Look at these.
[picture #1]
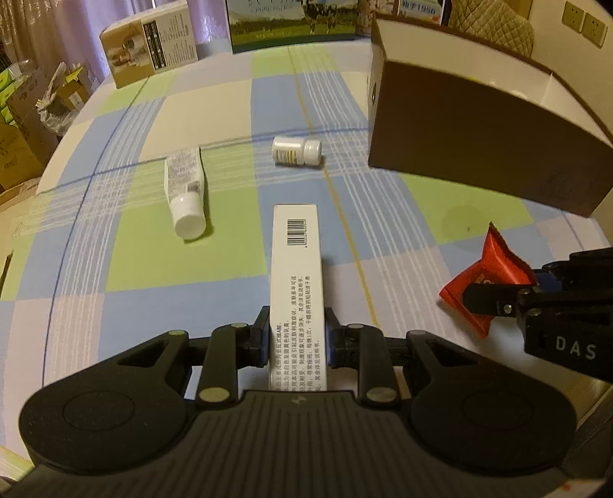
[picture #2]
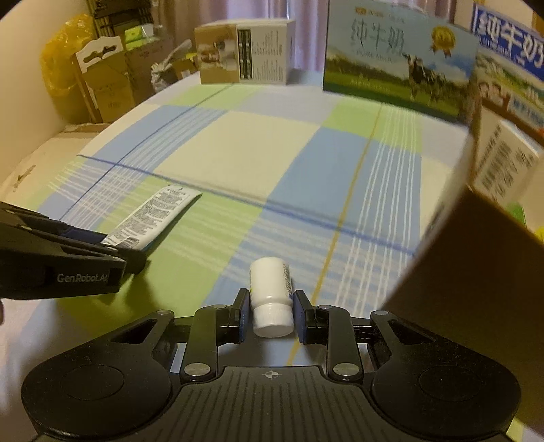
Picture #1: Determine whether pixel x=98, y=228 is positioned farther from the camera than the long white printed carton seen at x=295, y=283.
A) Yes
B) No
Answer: A
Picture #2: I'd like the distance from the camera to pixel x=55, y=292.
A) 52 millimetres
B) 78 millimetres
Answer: B
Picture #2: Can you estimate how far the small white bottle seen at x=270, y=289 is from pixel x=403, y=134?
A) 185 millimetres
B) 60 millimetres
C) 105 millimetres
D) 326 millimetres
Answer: D
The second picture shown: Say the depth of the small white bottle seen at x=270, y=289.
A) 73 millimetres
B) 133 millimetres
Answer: B
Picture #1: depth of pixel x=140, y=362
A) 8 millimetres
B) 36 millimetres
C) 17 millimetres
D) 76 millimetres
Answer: D
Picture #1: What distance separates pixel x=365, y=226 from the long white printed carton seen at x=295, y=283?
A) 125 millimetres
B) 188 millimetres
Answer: A
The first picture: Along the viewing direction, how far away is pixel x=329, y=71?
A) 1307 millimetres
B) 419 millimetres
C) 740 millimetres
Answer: B
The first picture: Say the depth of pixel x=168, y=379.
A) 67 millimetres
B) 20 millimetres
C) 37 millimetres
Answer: A
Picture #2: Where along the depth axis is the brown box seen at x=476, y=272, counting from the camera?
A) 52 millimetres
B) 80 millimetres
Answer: B
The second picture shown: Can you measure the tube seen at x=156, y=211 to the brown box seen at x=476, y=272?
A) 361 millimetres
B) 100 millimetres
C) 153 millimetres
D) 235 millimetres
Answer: D
